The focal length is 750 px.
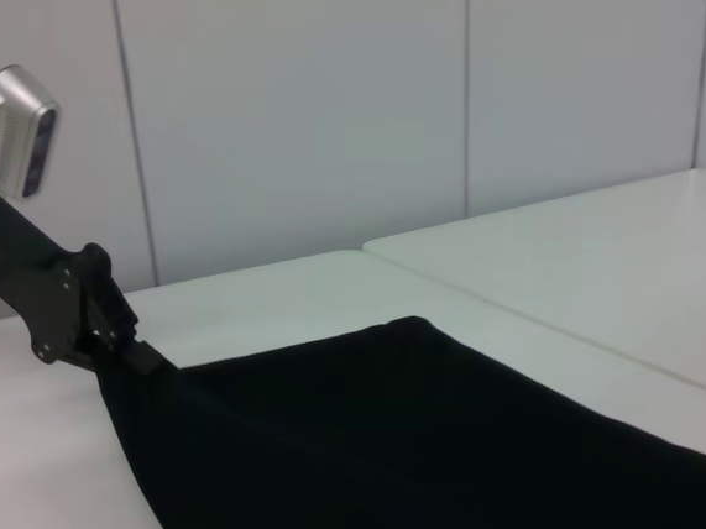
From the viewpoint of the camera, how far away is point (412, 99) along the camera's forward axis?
88.6 centimetres

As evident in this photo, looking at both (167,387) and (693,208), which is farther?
(693,208)

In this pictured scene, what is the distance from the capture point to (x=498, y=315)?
61.1 cm

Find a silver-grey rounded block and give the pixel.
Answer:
[11,129]

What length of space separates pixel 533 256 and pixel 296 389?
363 mm

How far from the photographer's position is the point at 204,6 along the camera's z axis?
76.0cm

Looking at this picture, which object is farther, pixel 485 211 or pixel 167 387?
pixel 485 211

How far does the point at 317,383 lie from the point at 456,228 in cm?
44.4

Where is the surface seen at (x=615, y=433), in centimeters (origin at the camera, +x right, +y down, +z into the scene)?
(14.7, 9.5, 42.2)

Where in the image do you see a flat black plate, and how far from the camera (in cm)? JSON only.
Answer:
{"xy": [67, 303], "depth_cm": 47.7}

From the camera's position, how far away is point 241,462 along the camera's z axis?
1.330 feet

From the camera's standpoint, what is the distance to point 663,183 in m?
1.05

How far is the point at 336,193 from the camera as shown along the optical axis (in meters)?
0.88

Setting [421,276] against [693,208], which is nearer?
[421,276]

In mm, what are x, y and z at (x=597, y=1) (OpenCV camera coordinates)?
(309, -332, 960)

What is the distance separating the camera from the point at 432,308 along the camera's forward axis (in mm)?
641

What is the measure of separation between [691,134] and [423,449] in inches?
33.98

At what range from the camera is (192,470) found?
0.40m

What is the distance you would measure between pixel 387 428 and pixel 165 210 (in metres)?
0.45
